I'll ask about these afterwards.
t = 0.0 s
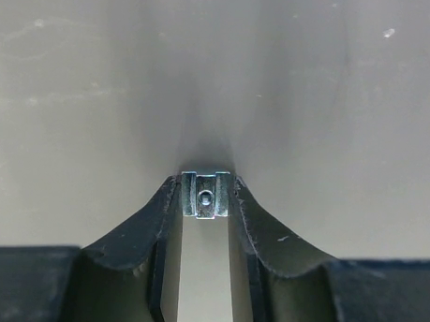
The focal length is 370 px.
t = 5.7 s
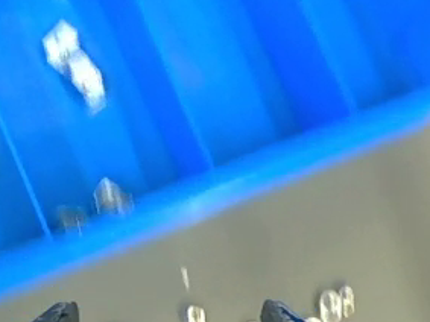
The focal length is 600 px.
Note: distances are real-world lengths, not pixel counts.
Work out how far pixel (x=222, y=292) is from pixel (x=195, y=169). 0.072 m.
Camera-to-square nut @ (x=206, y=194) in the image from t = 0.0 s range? 0.151 m.
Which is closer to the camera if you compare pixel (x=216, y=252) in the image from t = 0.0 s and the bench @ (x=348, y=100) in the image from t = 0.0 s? The bench @ (x=348, y=100) in the image from t = 0.0 s.
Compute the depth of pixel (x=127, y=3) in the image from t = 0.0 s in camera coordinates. 0.129 m.
